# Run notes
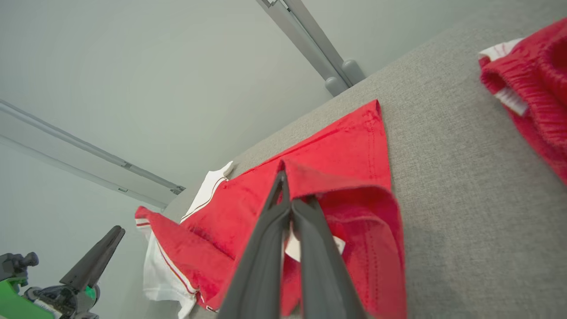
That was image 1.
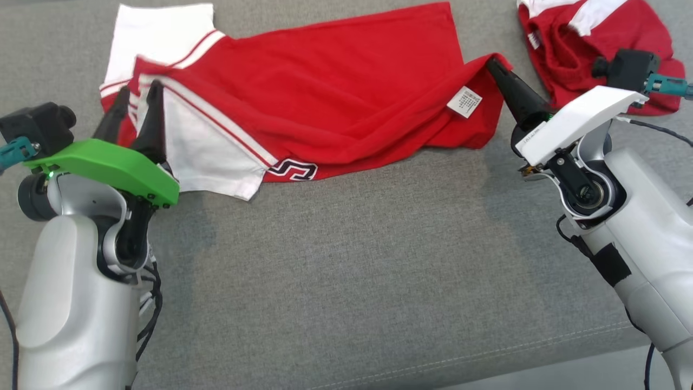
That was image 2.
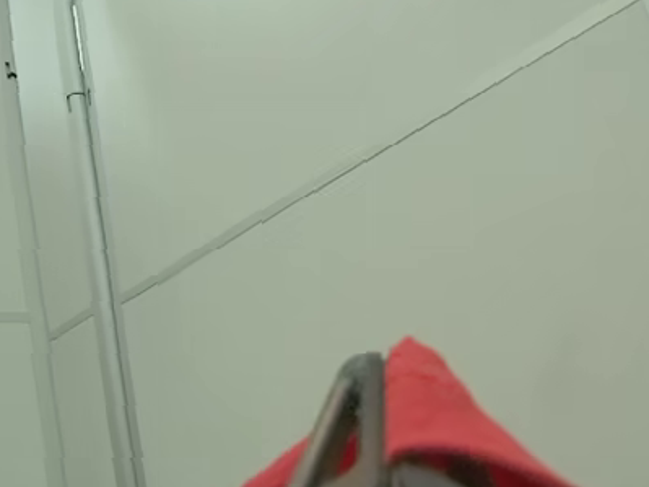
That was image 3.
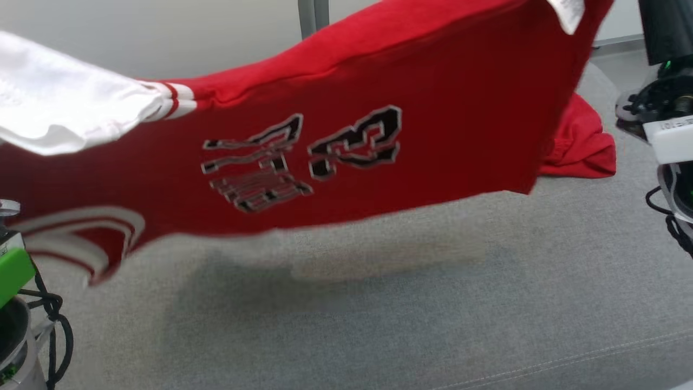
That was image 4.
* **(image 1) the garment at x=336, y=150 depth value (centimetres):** 23.1
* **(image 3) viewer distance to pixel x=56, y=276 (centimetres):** 115.1
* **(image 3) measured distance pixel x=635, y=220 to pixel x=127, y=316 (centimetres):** 68.7
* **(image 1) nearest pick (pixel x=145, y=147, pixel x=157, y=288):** pixel x=157, y=288
